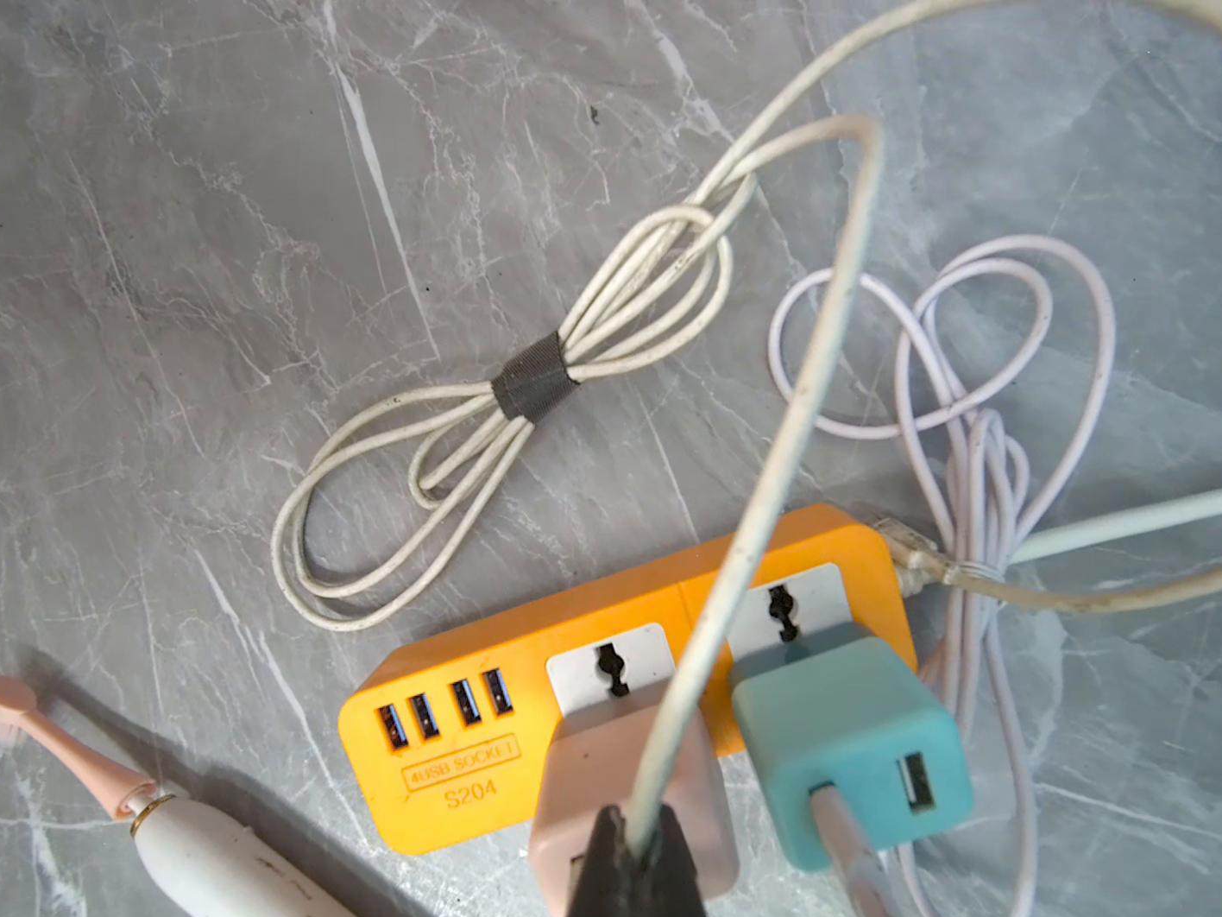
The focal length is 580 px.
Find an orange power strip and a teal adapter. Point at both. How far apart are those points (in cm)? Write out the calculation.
Orange power strip: pixel (472, 761), depth ~ 16.4 cm
Teal adapter: pixel (847, 746), depth ~ 11.7 cm
Gap in the image plane ~ 9.2 cm
Depth gap = 16.4 - 11.7 = 4.7 cm
Distance = sqrt(gap in the image plane**2 + depth gap**2) = sqrt(9.2**2 + 4.7**2) = 10.3 cm
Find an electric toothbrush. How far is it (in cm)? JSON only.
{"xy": [255, 905], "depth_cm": 18.0}
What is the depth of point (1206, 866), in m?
0.172
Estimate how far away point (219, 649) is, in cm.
21.5
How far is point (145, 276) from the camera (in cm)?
24.4
